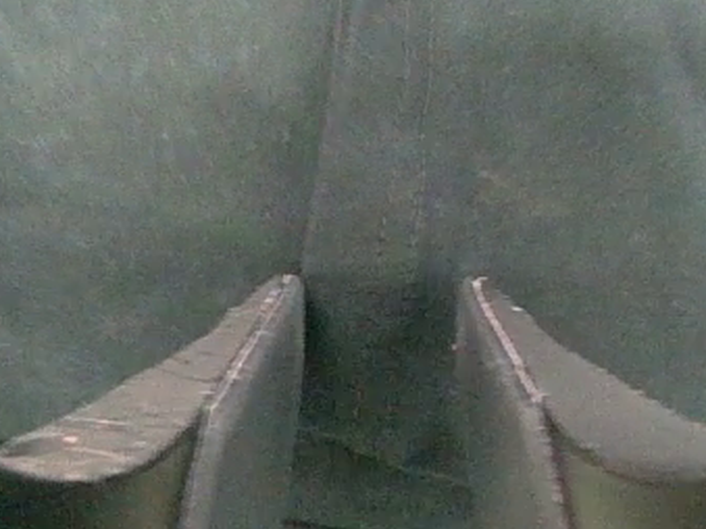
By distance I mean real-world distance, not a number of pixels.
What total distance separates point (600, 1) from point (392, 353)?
0.075 m

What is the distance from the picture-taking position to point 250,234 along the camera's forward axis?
149 millimetres

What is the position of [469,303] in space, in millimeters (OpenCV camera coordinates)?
(18, 6, 127)

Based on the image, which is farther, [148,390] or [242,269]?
[242,269]

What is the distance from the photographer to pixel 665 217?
150mm

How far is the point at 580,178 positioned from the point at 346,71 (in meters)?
0.047

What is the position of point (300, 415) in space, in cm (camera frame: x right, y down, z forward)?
(-1.0, 2.8, 15.7)

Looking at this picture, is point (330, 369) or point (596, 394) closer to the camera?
point (596, 394)

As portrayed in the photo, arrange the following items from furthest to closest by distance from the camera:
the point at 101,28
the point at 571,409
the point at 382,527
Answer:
the point at 382,527
the point at 101,28
the point at 571,409

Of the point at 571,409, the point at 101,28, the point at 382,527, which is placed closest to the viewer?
the point at 571,409

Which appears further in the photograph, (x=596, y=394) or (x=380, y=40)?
(x=380, y=40)

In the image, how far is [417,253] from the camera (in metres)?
0.149

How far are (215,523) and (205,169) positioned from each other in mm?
79

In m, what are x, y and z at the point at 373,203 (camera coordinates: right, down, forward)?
(0.004, -0.011, 0.146)

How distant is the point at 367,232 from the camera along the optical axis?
14.7 cm

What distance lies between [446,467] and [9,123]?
4.04 inches

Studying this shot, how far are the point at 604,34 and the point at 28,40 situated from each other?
10.2 cm

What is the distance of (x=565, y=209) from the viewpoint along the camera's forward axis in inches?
5.85

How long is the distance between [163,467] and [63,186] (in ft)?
0.306

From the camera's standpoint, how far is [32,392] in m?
0.156

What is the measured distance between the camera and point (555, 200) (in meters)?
0.148

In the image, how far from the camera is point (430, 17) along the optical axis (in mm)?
141

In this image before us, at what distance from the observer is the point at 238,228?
0.149 metres
